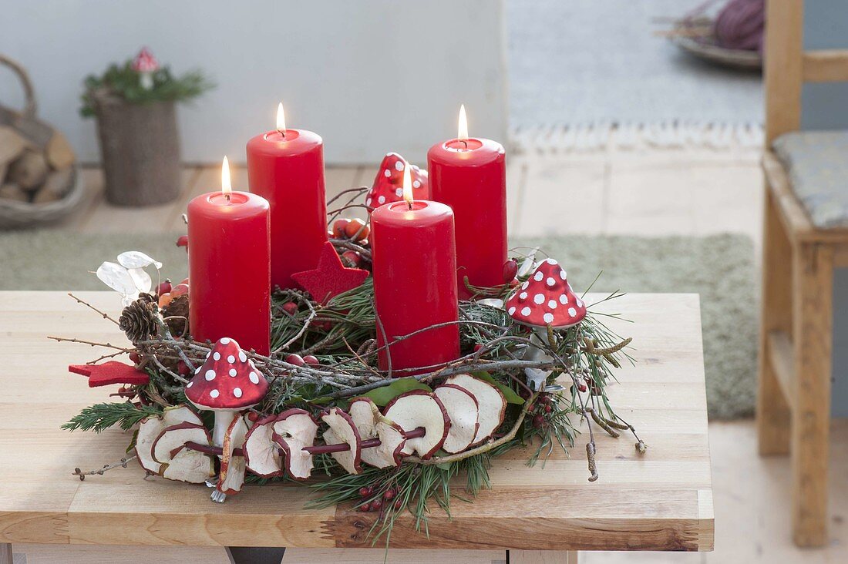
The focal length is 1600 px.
Estimate the extra distance from the camera to the red ornament on plant near x=329, y=276 compared with the red mushroom cap with white dots near x=227, y=380. In feet, please.
Answer: 0.6 ft
Give me the depth of pixel x=425, y=485. In feet, please.
Answer: 4.1 ft
What's the depth of pixel x=79, y=473 in this frame (feet)?
Answer: 4.3 ft
What distance separates the red pillar candle near x=415, y=282 from the red mushroom cap with white dots near x=227, y=380 (feet)?
Answer: 0.6 ft
